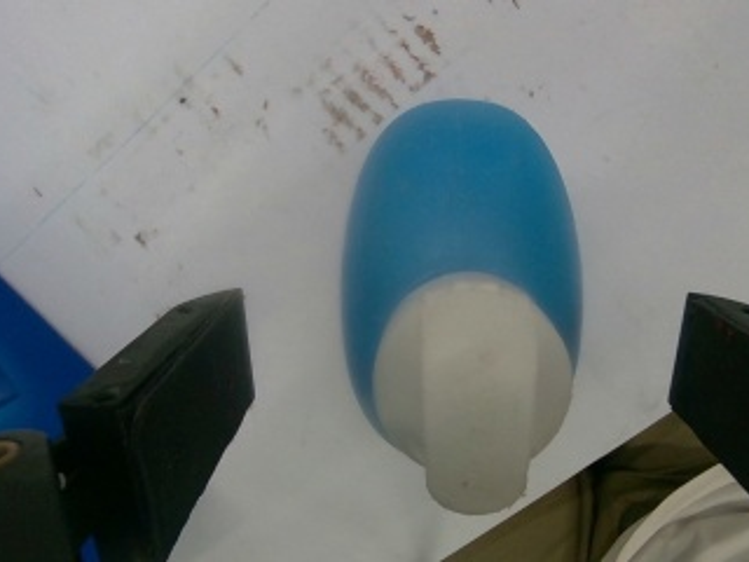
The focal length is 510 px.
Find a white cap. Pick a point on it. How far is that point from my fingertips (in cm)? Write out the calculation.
Where the fingertips would meet: at (453, 316), depth ≈ 11.4 cm
White cap: at (473, 396), depth ≈ 7.3 cm
Forward = object depth − fingertip depth = 7.3 − 11.4 = -4.1 cm
Right of the fingertips ≈ 0.0 cm
Down from the fingertips ≈ 0.9 cm
Straight-line distance = √(forward² + right² + down²) = √((-4.1)² + 0.0² + 0.9²) = 4.2 cm
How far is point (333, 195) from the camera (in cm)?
25.5
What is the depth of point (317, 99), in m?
0.244
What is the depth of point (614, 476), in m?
0.421
